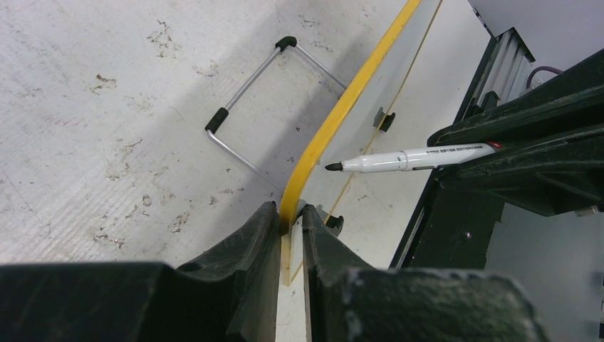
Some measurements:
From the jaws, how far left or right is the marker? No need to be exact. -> 2 in right
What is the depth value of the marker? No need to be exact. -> about 5 in
